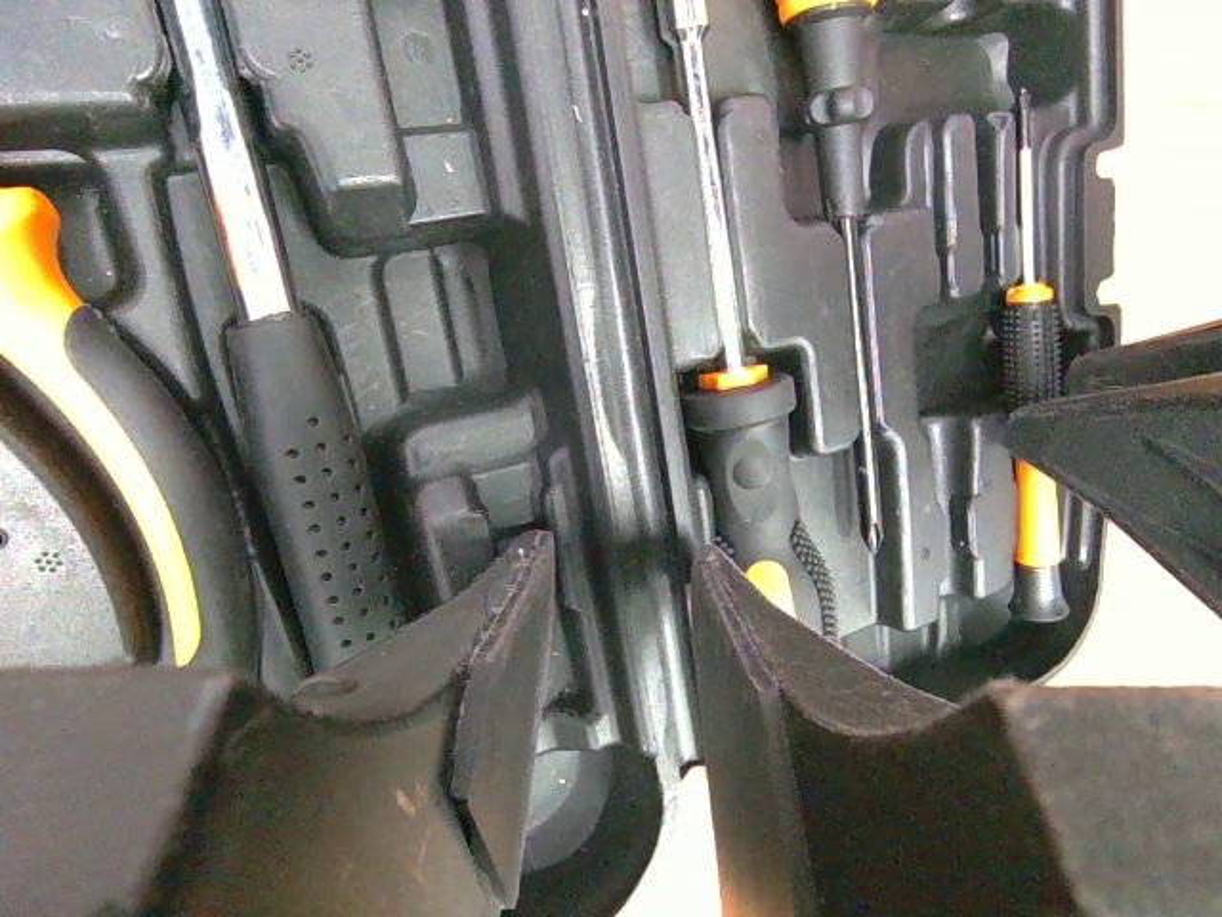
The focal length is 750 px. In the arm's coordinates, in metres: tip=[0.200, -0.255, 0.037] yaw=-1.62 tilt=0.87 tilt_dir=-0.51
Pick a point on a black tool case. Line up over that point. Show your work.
Black tool case: at (482, 161)
Where the gripper would land: (619, 558)
Gap right in the picture: about -0.028 m
Gap up in the picture: about 0.074 m
Picture right, in the arm's axes = (cos(yaw), sin(yaw)) = (cos(-1.62), sin(-1.62)) = (-0.049, -0.999)
Picture up, in the arm's axes = (-sin(yaw), cos(yaw)) = (0.999, -0.049)
Move = gap right * picture right + gap up * picture up = -0.028 * (-0.049, -0.999) + 0.074 * (0.999, -0.049) = (0.075, 0.024) m
New position = tip + move = (0.200, -0.255) + (0.075, 0.024) = (0.275, -0.231) m
Length of the move = sqrt(0.075^2 + 0.024^2) = 0.079 m
Already lined up (within 0.02 m)? 0.079 >= 0.02, so no
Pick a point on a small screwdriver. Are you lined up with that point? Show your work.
Small screwdriver: at (1028, 316)
Where the gripper would land: (619, 558)
Gap right in the picture: about 0.120 m
Gap up in the picture: about 0.055 m
Picture right, in the arm's axes = (cos(yaw), sin(yaw)) = (cos(-1.62), sin(-1.62)) = (-0.049, -0.999)
Picture up, in the arm's axes = (-sin(yaw), cos(yaw)) = (0.999, -0.049)
Move = gap right * picture right + gap up * picture up = 0.120 * (-0.049, -0.999) + 0.055 * (0.999, -0.049) = (0.049, -0.123) m
New position = tip + move = (0.200, -0.255) + (0.049, -0.123) = (0.249, -0.378) m
Length of the move = sqrt(0.049^2 + (-0.123)^2) = 0.132 m
Lined up (within 0.02 m)? 0.132 >= 0.02, so no
